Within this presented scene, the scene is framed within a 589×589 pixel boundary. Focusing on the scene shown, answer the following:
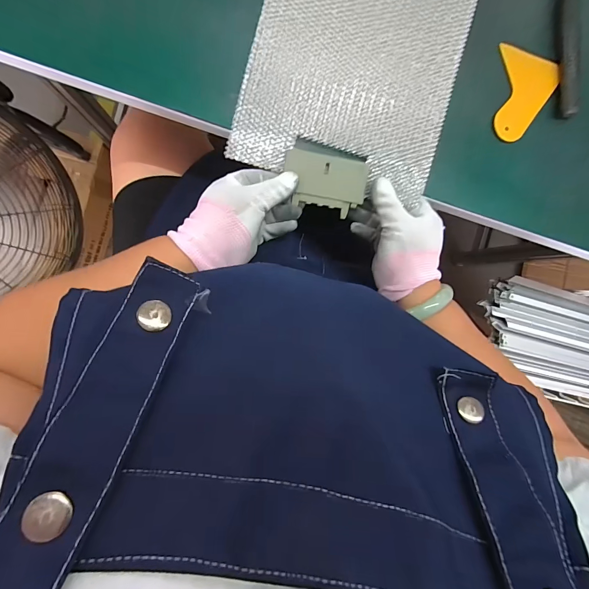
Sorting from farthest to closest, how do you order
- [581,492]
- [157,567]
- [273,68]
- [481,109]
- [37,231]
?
1. [37,231]
2. [481,109]
3. [273,68]
4. [581,492]
5. [157,567]

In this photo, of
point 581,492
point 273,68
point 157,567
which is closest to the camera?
point 157,567

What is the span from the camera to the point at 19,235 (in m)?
0.613

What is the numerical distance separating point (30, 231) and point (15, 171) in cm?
10.8

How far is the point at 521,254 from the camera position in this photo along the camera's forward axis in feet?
3.426

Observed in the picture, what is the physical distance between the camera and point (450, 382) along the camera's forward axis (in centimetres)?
18.2

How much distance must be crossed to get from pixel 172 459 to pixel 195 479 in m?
0.013

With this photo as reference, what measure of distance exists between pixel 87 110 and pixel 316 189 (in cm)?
59.2

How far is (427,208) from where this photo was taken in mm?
329

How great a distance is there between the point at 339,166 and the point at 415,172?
7.6cm

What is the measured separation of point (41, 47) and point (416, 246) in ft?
1.365

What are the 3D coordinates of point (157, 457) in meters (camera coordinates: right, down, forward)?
(-0.056, 0.067, 0.134)

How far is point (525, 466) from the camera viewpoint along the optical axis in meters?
0.163

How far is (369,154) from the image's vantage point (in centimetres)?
33.3

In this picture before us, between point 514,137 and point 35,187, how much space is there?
77.4cm

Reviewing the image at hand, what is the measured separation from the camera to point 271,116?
324mm

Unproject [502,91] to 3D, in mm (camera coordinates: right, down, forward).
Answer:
(230, -224, 362)

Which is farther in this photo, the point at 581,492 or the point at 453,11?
the point at 453,11

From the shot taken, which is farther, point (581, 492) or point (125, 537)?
point (581, 492)

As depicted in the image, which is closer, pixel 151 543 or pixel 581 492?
pixel 151 543

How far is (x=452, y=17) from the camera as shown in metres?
0.326

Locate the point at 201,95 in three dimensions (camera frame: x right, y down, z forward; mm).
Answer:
(-94, -202, 333)

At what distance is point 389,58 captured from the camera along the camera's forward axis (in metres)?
0.330
